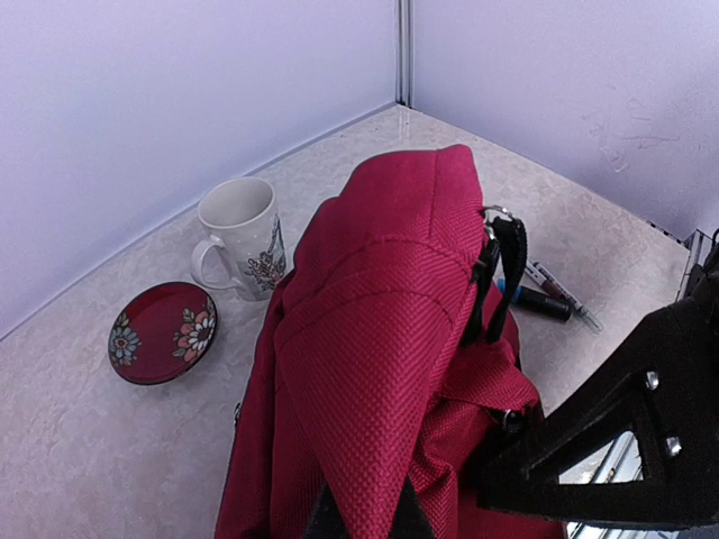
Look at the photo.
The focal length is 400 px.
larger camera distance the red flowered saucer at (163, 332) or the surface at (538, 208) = The surface at (538, 208)
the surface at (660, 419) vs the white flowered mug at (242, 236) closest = The surface at (660, 419)
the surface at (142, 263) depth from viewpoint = 56.7 cm
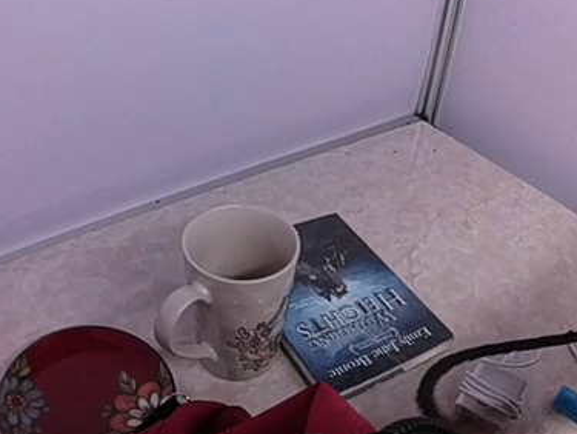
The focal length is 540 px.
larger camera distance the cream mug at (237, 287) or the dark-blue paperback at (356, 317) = The dark-blue paperback
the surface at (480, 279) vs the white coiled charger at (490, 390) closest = The white coiled charger at (490, 390)
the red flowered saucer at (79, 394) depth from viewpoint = 43.9 cm
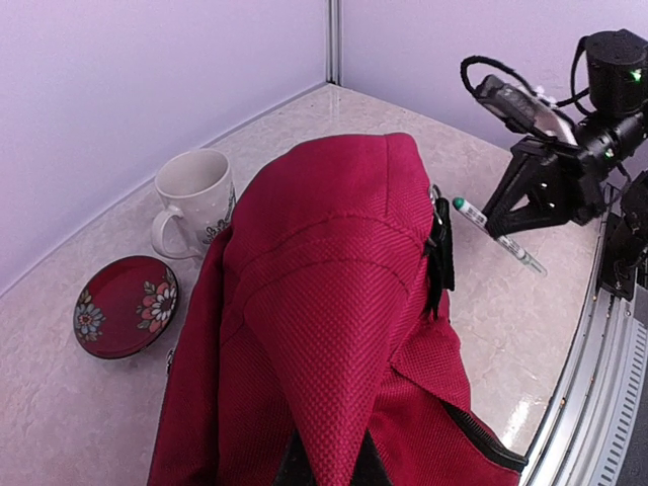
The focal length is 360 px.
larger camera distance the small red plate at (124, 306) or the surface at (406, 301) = The small red plate at (124, 306)
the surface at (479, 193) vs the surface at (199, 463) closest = The surface at (199, 463)
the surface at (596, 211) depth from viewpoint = 24.4 cm
